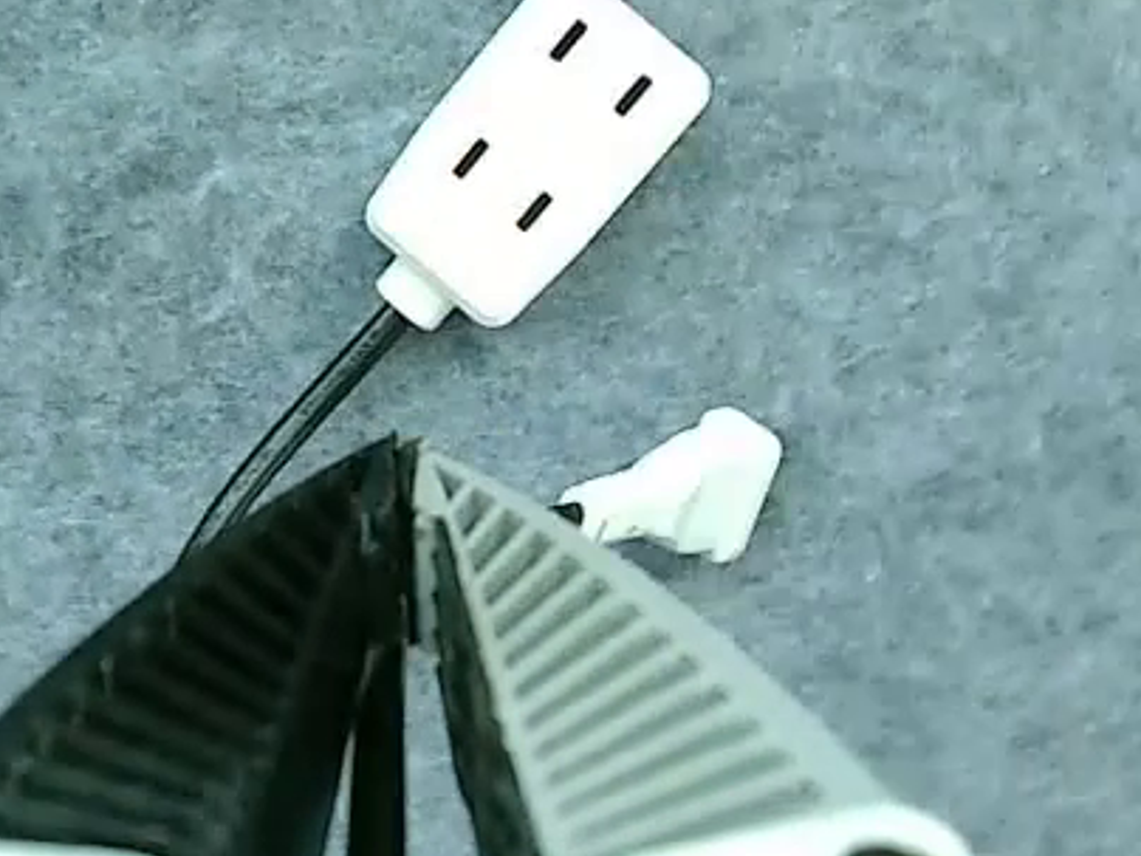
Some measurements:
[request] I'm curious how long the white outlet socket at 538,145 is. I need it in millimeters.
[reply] Approximately 58 mm.
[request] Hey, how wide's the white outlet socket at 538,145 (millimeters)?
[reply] Approximately 30 mm.
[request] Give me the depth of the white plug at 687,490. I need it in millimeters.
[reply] Approximately 212 mm.
